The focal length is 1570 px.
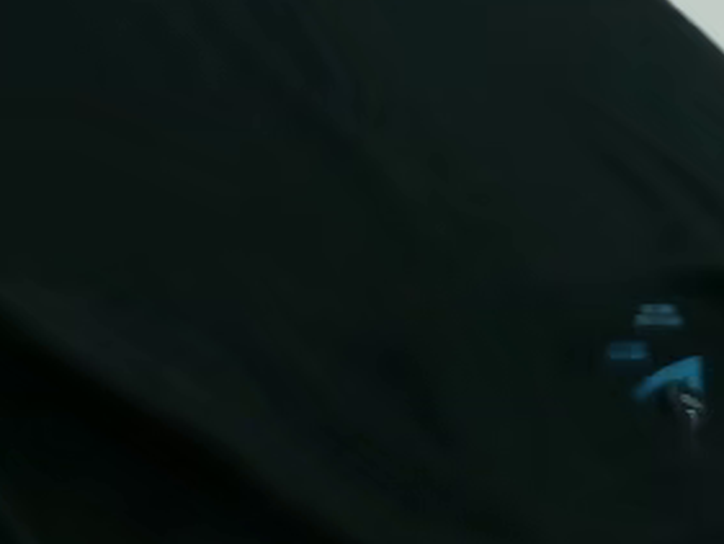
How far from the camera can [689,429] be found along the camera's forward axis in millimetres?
391

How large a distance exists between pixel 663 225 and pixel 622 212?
0.015m

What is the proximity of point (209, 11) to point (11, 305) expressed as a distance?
17.6 cm

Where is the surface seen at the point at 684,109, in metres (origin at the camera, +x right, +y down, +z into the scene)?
(0.109, -0.055, 0.557)

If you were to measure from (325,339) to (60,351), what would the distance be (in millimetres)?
79

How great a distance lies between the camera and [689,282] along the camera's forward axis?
0.450m

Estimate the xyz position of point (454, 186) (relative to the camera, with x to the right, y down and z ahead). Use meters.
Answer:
(0.025, -0.023, 0.428)

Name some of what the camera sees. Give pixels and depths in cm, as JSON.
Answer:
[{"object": "shirt", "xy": [186, 274], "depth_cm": 33.7}, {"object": "label", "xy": [660, 372], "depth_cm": 40.4}]

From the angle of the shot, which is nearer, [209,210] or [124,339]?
[124,339]

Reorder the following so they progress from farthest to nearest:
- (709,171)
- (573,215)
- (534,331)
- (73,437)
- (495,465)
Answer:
(709,171), (573,215), (534,331), (495,465), (73,437)

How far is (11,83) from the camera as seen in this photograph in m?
0.363

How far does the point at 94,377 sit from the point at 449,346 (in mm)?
109

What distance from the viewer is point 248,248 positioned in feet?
1.173

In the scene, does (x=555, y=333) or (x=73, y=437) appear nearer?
(x=73, y=437)

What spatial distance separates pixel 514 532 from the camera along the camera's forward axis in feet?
1.027

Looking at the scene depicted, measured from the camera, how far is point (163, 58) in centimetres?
40.7

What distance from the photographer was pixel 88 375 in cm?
27.8

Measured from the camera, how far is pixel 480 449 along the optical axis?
0.335m
